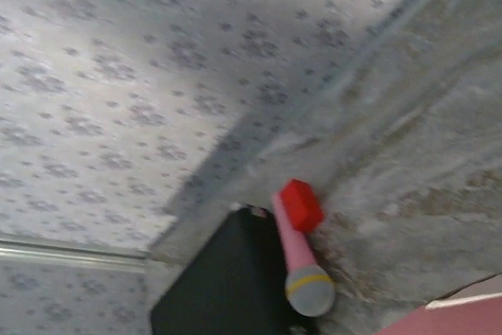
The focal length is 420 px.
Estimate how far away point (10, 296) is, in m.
0.76
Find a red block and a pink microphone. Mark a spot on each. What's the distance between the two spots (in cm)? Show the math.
Red block: pixel (302, 206), depth ≈ 48.9 cm
Pink microphone: pixel (308, 285), depth ≈ 44.0 cm
Difference in the image plane ≈ 8.7 cm
Depth difference = 48.9 - 44.0 = 4.9 cm
Straight-line distance = sqrt(difference in the image plane^2 + depth difference^2) = sqrt(8.7^2 + 4.9^2) = 10.0 cm
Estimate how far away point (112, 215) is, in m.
0.78
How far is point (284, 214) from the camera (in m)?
0.52
